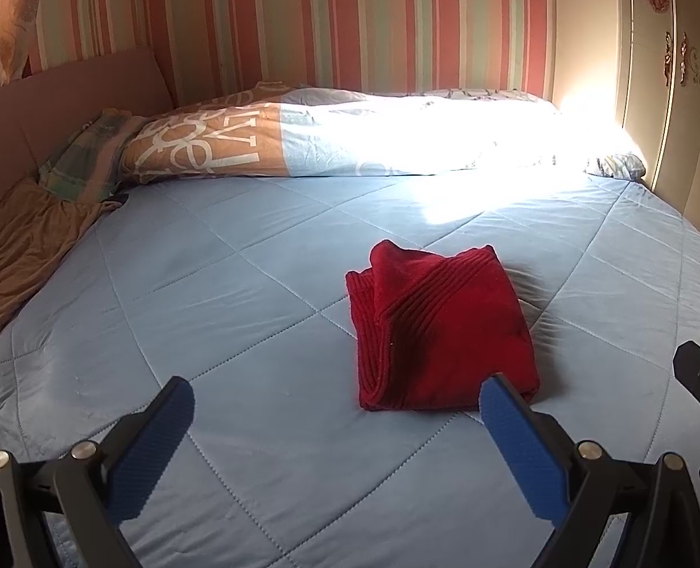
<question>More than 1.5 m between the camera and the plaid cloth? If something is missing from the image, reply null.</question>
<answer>no</answer>
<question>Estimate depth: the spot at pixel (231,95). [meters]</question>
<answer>1.444 m</answer>
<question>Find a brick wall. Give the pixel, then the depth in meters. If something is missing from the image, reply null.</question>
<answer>null</answer>
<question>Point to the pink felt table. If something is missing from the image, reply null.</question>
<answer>null</answer>
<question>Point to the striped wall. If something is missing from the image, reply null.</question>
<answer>(334,15)</answer>
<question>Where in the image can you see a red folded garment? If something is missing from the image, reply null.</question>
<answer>(440,327)</answer>
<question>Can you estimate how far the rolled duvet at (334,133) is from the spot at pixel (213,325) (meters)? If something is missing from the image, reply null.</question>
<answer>0.638 m</answer>
